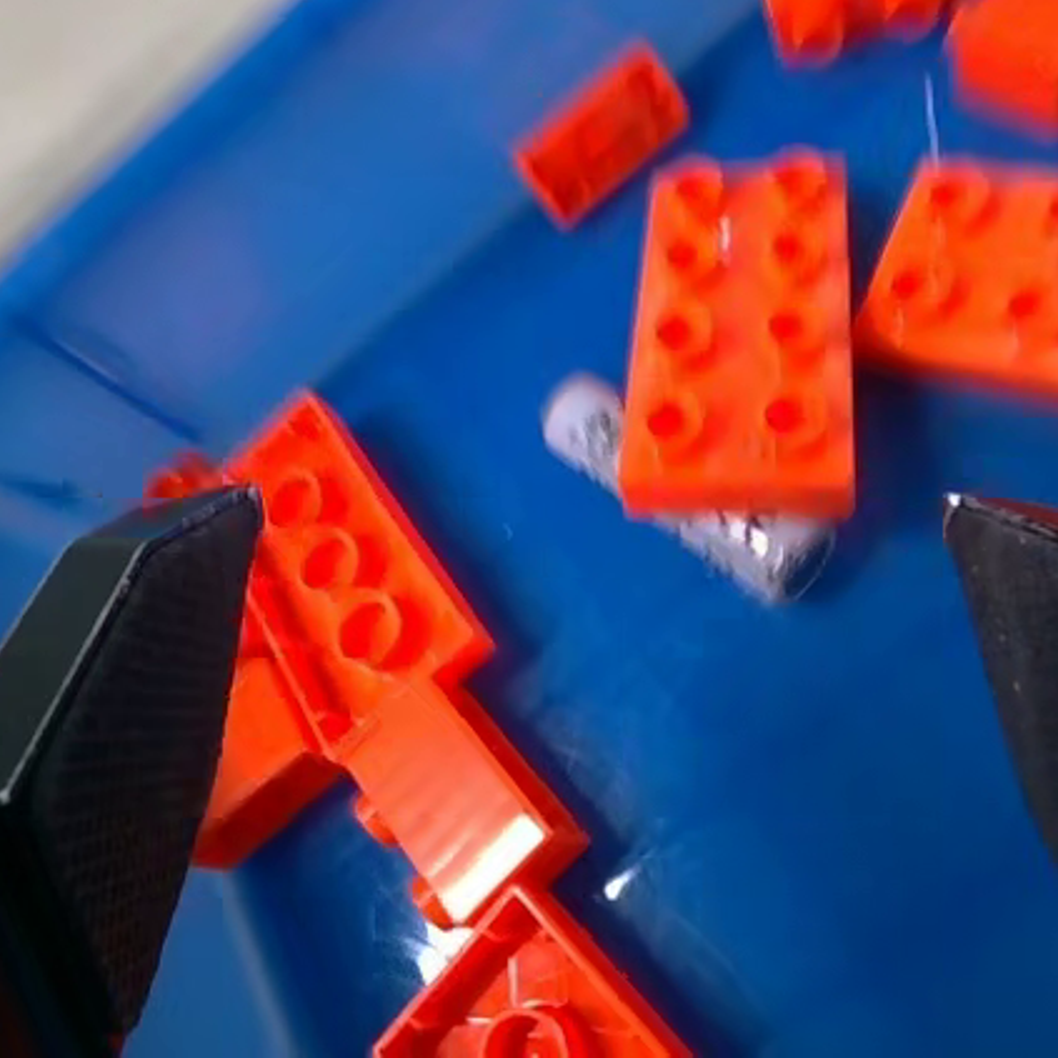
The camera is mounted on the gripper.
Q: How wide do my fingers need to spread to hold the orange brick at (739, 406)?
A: approx. 3.1 centimetres
